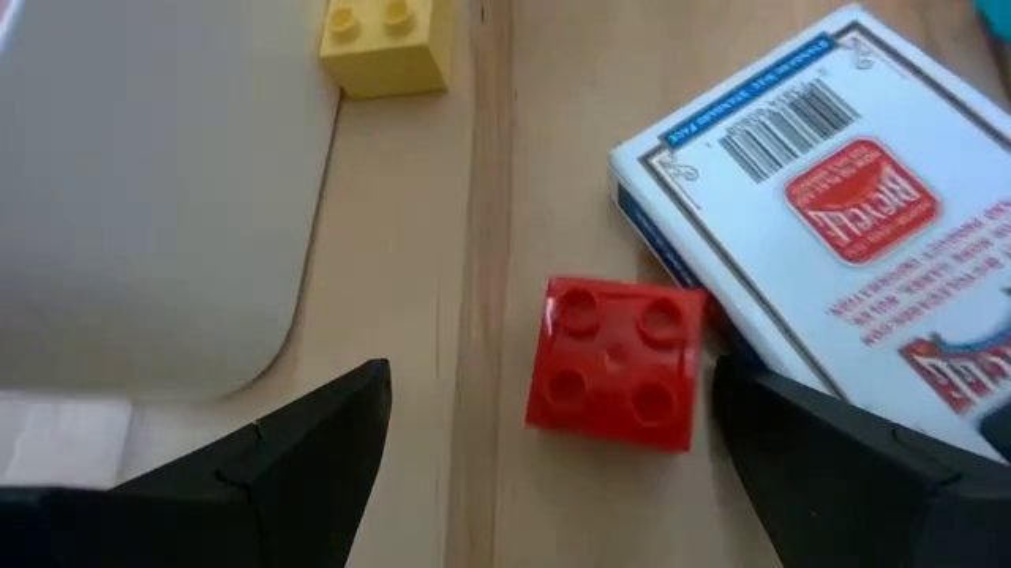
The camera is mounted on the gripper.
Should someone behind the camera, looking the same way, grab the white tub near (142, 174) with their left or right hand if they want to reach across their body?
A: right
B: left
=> A
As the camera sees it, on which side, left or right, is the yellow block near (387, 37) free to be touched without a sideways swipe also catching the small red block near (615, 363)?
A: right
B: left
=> B
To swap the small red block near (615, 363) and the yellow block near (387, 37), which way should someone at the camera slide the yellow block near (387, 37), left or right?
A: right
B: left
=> A
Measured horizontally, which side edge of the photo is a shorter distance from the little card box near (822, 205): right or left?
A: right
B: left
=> A
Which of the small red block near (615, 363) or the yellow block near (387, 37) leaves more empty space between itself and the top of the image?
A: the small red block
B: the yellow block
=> A
